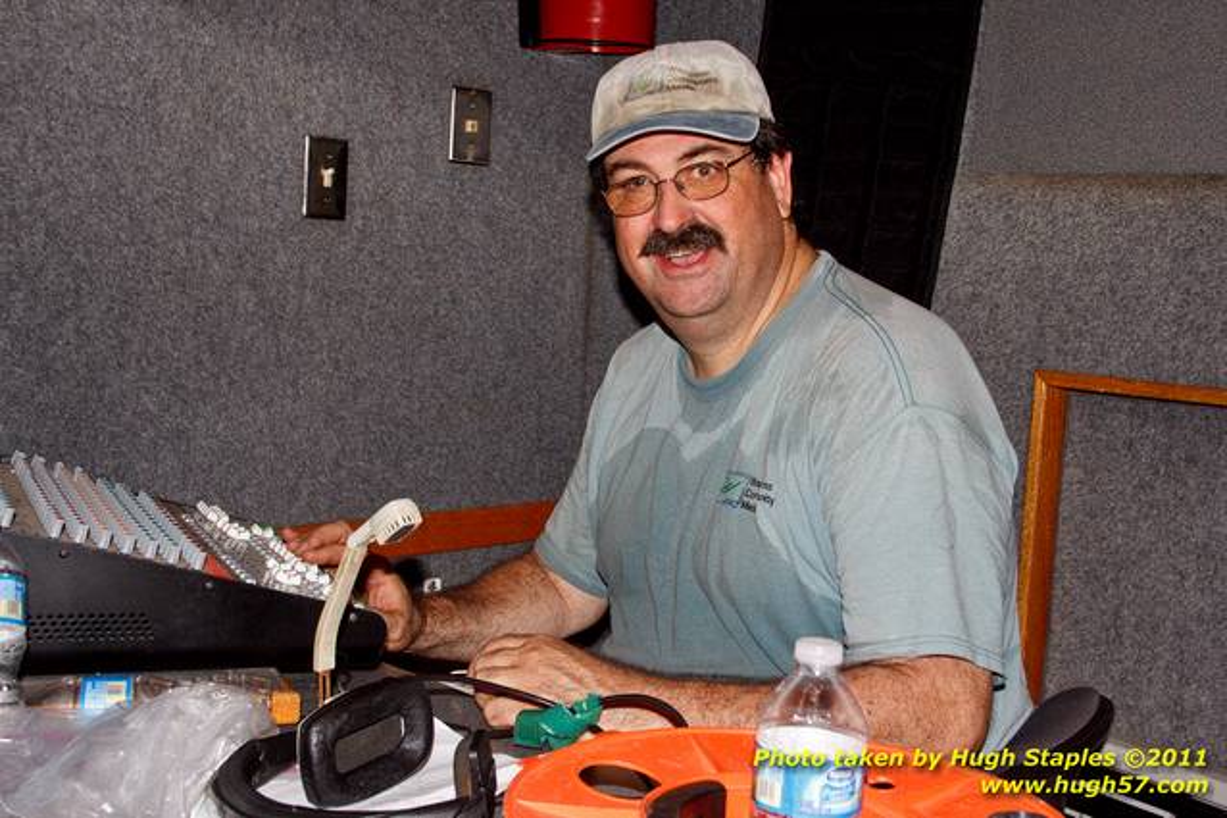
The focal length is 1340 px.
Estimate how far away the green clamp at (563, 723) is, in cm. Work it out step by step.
Edges: (511, 736), (600, 716)
Physical span: about 6.8 cm
Apparent span = sqrt((600 - 511)^2 + (736 - 716)^2) = 91 px
Distance = focal length * physical span / apparent span = 1340 * 6.8 / 91 = 100.1 cm
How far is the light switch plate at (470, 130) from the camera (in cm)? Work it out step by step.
Edges: (472, 86), (469, 165)
Physical span: about 11.9 cm
Apparent span = sqrt((472 - 469)^2 + (165 - 86)^2) = 79 px
Distance = focal length * physical span / apparent span = 1340 * 11.9 / 79 = 201.8 cm
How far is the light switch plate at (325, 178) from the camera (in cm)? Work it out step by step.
Edges: (326, 136), (324, 220)
Physical span: about 11.5 cm
Apparent span = sqrt((326 - 324)^2 + (220 - 136)^2) = 84 px
Distance = focal length * physical span / apparent span = 1340 * 11.5 / 84 = 183.5 cm
